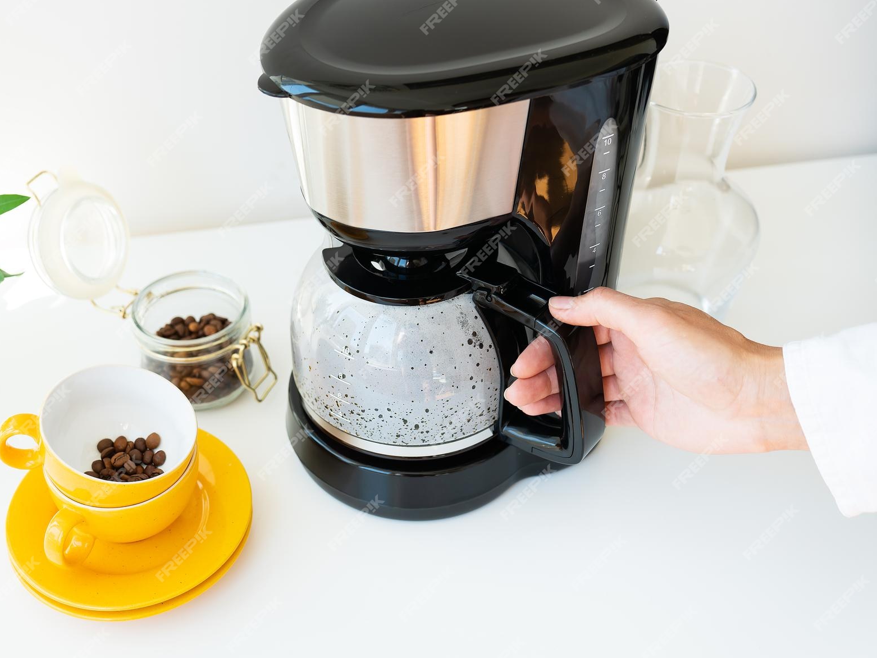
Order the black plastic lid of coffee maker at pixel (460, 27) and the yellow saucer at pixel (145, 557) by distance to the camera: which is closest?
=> The black plastic lid of coffee maker
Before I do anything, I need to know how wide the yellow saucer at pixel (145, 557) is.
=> 14.1cm
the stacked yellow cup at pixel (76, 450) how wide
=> 11.3cm
